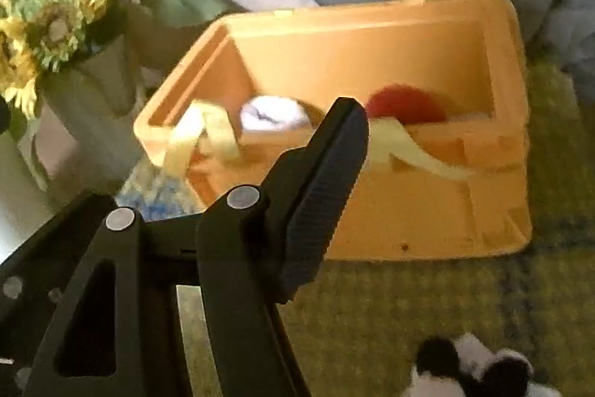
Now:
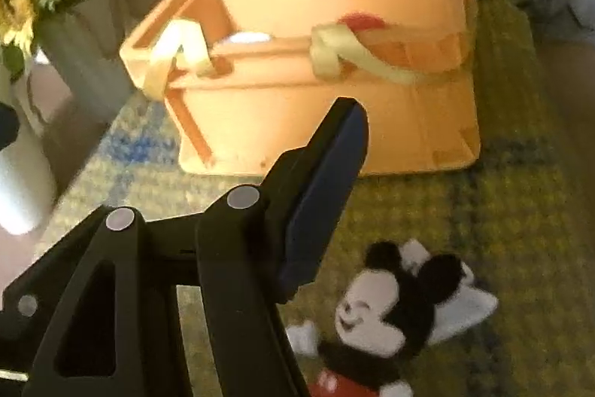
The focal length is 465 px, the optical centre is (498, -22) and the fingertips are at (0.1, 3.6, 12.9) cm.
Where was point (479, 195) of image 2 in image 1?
[532, 280]
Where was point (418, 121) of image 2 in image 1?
[469, 209]
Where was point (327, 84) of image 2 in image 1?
[372, 174]
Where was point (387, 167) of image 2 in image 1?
[432, 252]
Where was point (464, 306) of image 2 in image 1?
out of view
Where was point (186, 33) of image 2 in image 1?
[209, 118]
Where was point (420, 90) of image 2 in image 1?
[474, 182]
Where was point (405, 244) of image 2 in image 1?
[460, 339]
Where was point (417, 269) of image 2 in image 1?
[480, 372]
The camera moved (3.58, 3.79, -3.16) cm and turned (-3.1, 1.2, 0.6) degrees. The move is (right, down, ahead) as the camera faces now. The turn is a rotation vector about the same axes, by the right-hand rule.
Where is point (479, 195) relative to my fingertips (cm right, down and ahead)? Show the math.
In image 1: (532, 280)
Lens distortion: too large to triangulate
Estimated depth ~ 33.4 cm
Right of the camera ~ -1.5 cm
Down from the camera ~ 16.9 cm
From the fingertips = (right, down, depth) - fingertips = (-1.5, 16.9, 33.4) - (0.1, 3.6, 12.9) = (-1.6, 13.3, 20.5) cm
Between the fingers? no
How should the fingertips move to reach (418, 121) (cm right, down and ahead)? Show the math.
In image 1: (469, 209)
Lens distortion: too large to triangulate
Estimated depth ~ 33.8 cm
Right of the camera ~ -6.1 cm
Down from the camera ~ 10.9 cm
From the fingertips = (right, down, depth) - fingertips = (-6.1, 10.9, 33.8) - (0.1, 3.6, 12.9) = (-6.2, 7.3, 20.9) cm
Between the fingers? no
